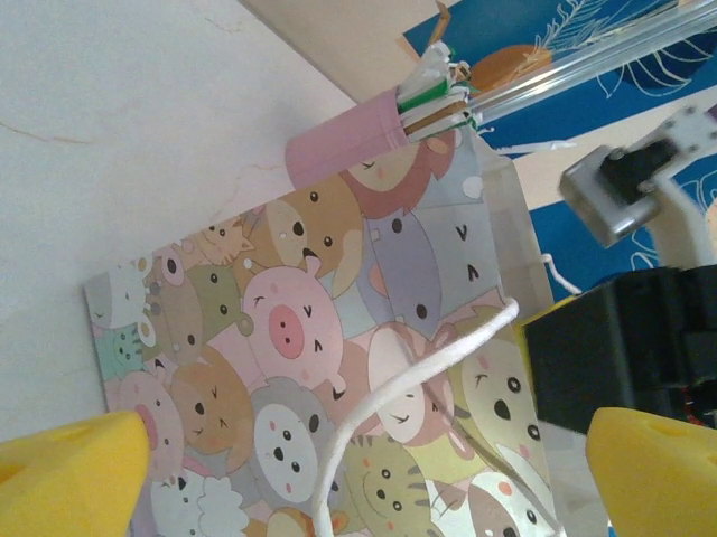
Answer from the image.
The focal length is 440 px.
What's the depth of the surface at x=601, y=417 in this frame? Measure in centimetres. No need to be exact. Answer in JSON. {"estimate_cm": 9}
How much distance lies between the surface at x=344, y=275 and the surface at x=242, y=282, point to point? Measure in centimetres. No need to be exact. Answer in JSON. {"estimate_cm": 6}
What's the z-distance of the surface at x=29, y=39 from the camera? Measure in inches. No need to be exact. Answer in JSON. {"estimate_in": 12}
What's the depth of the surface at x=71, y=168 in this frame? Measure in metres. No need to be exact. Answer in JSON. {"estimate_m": 0.31}
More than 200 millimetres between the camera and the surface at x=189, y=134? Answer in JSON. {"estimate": true}
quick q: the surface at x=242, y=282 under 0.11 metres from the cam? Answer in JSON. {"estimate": false}
